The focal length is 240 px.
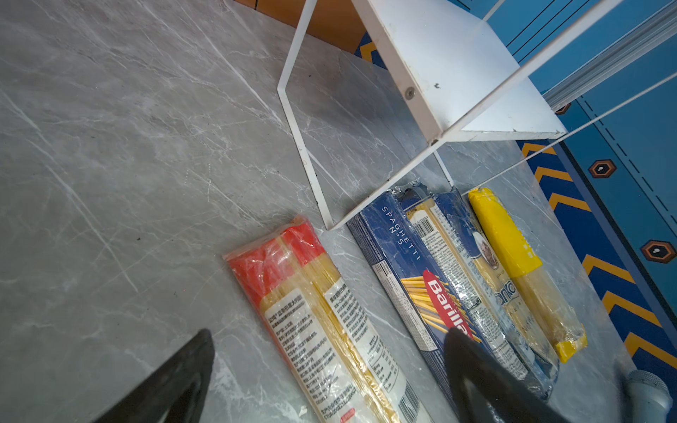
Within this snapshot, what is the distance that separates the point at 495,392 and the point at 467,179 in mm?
476

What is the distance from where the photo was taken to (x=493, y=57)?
289 millimetres

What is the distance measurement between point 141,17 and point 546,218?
0.834 meters

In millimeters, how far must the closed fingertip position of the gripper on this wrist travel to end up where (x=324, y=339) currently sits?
115

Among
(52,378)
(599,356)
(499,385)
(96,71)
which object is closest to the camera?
(499,385)

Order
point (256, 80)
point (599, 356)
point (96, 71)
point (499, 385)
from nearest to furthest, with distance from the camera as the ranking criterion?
point (499, 385) → point (96, 71) → point (256, 80) → point (599, 356)

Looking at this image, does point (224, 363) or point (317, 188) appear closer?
point (224, 363)

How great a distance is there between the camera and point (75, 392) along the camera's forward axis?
147mm

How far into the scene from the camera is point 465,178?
1.556ft

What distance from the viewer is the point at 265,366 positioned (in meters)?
0.198

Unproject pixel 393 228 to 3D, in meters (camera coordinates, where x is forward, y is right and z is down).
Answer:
(0.275, 0.073, 0.022)

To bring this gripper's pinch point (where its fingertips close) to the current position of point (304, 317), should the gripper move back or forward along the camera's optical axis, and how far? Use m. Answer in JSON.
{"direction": "forward", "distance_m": 0.103}

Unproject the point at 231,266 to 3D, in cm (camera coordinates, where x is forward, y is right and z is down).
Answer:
(20.0, -8.3, 4.6)

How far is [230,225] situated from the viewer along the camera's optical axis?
9.07 inches

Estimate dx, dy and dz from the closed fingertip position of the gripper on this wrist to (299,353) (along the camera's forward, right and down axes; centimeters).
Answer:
(9.6, -2.3, 5.8)

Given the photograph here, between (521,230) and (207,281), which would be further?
(521,230)

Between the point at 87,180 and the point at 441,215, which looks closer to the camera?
the point at 87,180

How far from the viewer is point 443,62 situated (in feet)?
0.652

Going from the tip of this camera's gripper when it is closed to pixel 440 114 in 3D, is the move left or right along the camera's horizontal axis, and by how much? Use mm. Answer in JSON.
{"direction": "right", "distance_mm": 73}

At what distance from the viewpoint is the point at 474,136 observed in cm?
18.1

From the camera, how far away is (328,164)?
32.0cm

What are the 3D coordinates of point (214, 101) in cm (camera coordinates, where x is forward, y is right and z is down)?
(27.9, -13.6, -11.7)

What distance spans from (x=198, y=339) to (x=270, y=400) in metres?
0.146

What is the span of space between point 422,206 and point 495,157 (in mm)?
400

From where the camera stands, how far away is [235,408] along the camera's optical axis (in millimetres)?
178

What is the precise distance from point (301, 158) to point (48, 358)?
0.833 ft

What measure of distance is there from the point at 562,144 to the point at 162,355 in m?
0.943
